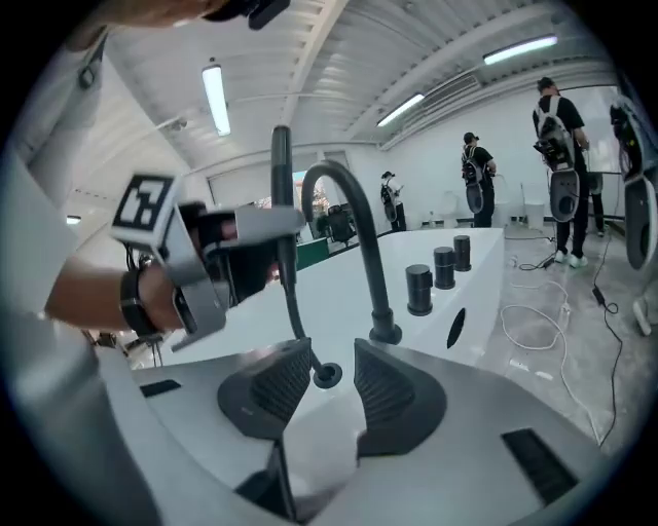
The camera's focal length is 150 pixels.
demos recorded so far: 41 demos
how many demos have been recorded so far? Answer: 41 demos
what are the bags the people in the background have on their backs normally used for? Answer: they're used for carrying things on your back.
Depth to point [451, 174], please. Roughly is fine. Answer: 9 feet
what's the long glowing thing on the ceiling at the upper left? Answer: a tube light
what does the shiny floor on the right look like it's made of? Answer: polished concrete or something similar
